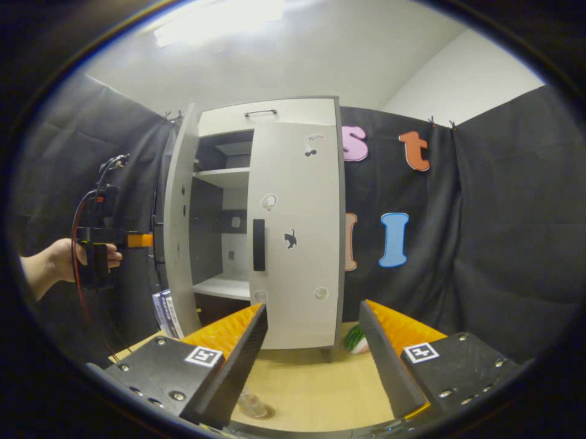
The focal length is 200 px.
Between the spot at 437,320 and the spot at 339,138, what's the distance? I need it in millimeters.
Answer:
1298 millimeters
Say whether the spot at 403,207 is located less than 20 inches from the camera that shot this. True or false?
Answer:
false
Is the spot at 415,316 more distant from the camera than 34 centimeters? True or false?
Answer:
true
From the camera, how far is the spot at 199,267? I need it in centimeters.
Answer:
65.8 centimeters
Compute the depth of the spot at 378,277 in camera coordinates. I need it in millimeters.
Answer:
883 millimeters
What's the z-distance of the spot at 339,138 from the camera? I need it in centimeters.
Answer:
54.4 centimeters
